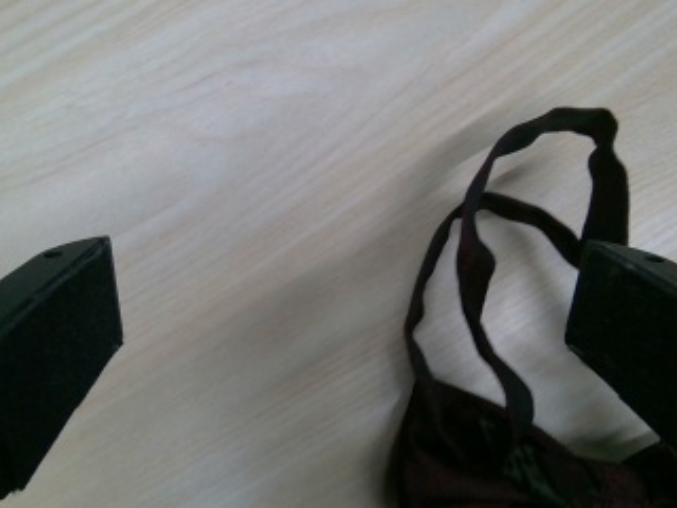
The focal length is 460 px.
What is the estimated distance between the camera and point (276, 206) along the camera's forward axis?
14.9cm

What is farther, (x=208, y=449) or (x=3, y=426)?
(x=208, y=449)

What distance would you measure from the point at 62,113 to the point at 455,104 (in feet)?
0.425

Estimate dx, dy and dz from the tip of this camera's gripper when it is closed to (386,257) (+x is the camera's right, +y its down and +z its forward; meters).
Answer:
(0.012, -0.001, 0.039)

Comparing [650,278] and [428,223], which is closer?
[650,278]

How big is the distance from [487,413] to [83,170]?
150 mm

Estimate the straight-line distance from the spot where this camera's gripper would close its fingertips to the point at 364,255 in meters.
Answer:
0.039

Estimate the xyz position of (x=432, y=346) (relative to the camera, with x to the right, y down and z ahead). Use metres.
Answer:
(0.030, 0.030, 0.151)

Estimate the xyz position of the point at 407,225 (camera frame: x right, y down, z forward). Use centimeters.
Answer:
(2.2, -0.9, 15.2)

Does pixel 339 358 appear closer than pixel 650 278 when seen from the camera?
No

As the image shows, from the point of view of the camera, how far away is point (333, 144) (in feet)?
0.496

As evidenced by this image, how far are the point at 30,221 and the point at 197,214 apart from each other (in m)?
0.054

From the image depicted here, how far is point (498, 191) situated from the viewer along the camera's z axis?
0.155 meters

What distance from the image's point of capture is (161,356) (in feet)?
0.471

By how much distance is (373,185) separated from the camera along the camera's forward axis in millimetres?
152

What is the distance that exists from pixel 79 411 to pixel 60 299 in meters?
0.089

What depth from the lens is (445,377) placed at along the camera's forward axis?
15.1cm

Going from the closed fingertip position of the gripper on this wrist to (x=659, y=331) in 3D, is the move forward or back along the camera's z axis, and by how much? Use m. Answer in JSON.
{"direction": "back", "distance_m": 0.035}

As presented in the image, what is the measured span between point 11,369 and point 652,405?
99 millimetres

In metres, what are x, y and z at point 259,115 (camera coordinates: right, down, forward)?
(-0.026, -0.046, 0.150)

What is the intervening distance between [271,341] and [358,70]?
9.4cm

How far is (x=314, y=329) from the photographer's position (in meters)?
0.148

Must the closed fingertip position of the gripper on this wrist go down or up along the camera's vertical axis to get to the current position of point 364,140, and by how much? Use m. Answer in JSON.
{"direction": "up", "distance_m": 0.039}

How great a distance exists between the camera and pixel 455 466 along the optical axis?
0.453 ft

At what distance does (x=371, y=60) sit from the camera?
0.153 meters
